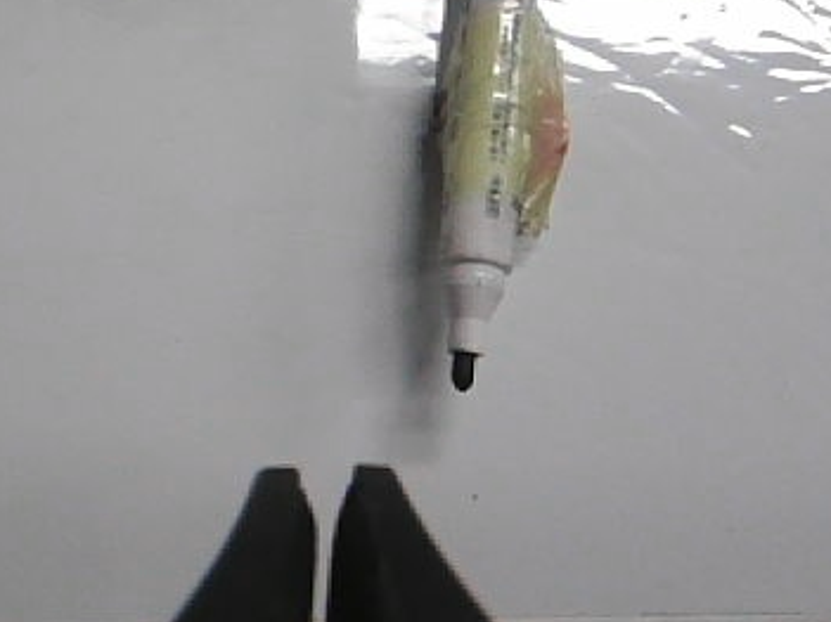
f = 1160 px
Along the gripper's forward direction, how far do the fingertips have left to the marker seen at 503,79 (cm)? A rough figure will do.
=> Close to 15 cm.
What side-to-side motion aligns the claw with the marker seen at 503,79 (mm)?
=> Roughly 40 mm to the right for the marker seen at 503,79.
